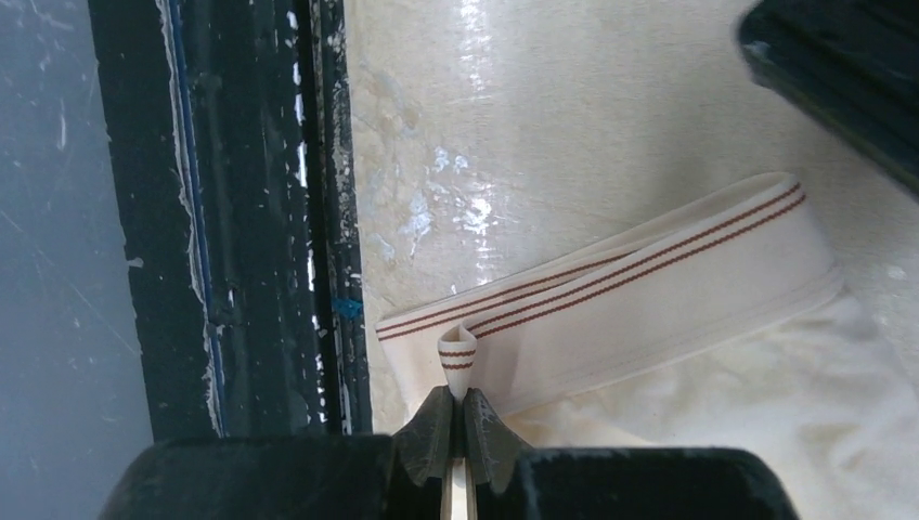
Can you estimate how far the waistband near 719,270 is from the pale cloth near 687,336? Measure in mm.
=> About 25 mm apart.
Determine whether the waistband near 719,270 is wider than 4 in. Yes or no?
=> no
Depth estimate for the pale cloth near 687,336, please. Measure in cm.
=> Roughly 15.9 cm.
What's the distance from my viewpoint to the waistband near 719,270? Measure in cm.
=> About 15.2 cm from the camera.
